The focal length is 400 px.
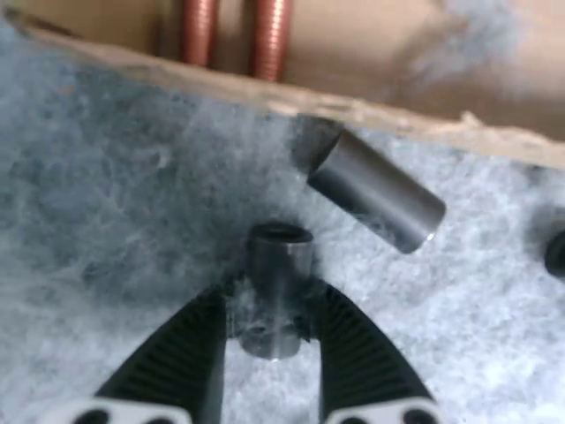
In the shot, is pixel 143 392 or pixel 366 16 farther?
pixel 366 16

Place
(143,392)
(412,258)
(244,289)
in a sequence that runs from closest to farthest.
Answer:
(143,392) → (244,289) → (412,258)

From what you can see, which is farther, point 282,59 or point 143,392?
point 282,59

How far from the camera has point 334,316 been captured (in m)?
0.106

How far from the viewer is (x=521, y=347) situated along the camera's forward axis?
0.133 meters

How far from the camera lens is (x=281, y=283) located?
10.5 cm

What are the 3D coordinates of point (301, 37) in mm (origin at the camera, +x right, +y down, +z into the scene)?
(2, -50, 113)

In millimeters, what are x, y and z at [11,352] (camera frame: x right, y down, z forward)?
(-93, 46, 131)

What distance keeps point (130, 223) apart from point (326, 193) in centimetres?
6.1

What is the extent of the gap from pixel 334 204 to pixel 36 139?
0.292ft

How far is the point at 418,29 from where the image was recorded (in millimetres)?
113

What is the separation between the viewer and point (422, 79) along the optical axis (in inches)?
4.55

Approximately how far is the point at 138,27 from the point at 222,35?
0.022 metres

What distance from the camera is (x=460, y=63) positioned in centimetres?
11.5

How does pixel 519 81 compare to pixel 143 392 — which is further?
pixel 519 81

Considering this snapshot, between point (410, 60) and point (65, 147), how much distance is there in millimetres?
103

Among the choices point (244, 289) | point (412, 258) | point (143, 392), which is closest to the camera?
point (143, 392)

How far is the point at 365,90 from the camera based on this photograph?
11.6cm

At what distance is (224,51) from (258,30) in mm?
12

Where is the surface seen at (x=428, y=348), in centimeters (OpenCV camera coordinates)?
(4.5, 4.6, 13.4)

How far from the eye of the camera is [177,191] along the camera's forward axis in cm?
12.1

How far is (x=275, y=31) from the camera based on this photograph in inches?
4.24

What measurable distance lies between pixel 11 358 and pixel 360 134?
0.442 feet
